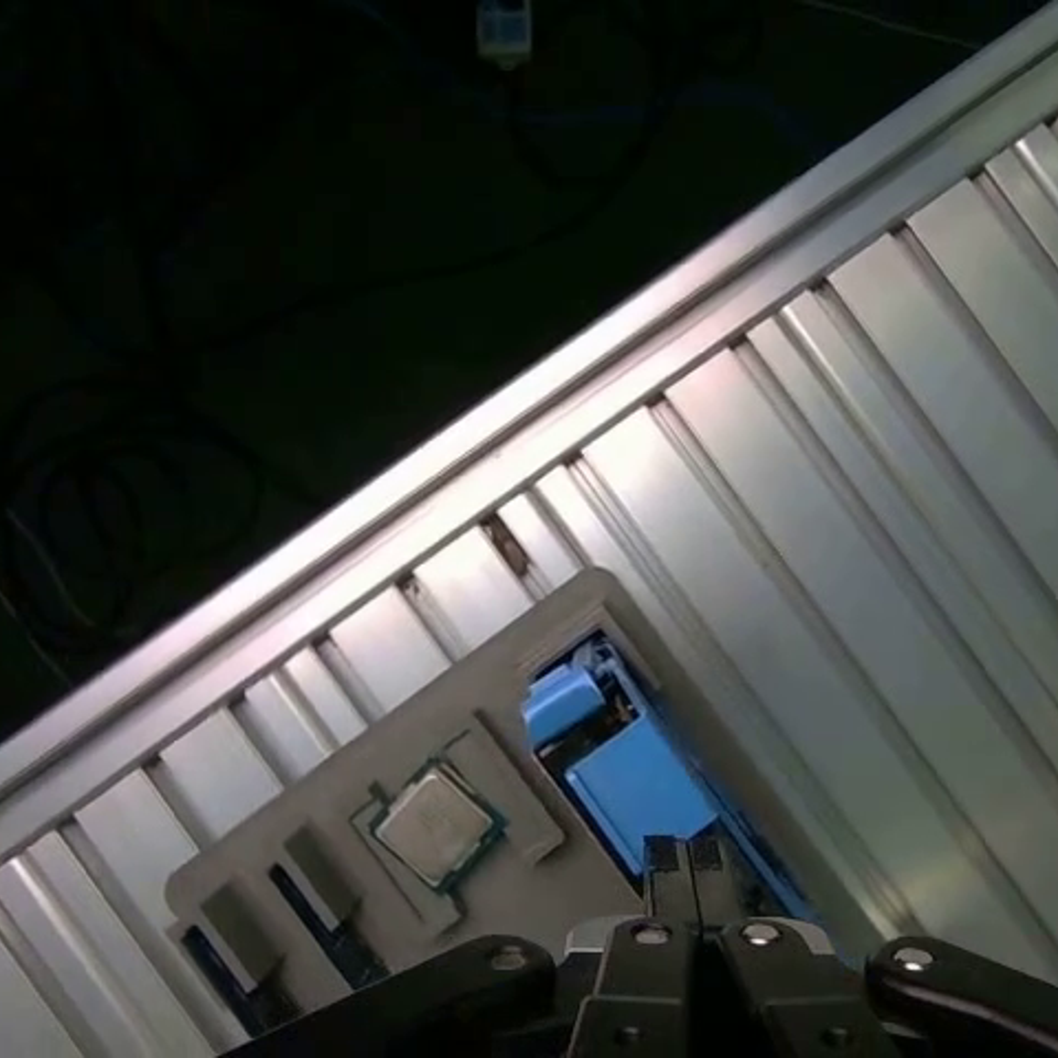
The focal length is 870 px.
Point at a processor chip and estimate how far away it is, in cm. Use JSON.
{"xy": [435, 827], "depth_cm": 31.4}
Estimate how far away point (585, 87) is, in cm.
115.0
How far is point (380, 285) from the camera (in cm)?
112.6
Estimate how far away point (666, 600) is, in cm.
33.9
